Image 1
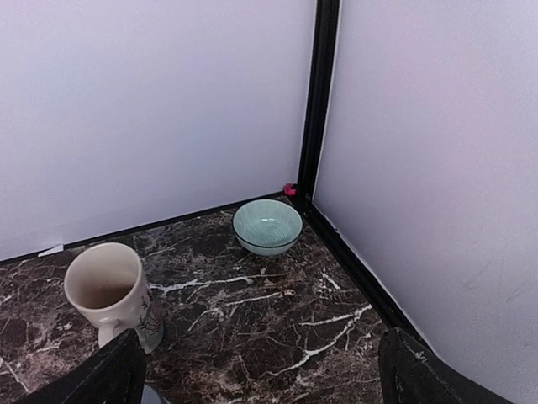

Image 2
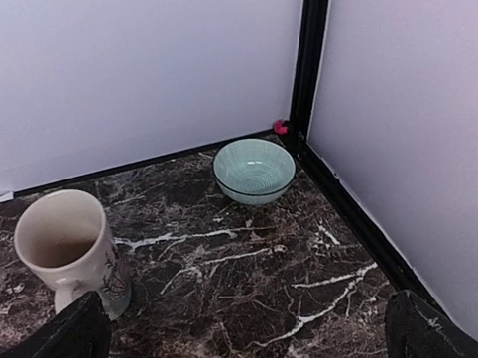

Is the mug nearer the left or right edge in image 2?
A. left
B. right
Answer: A
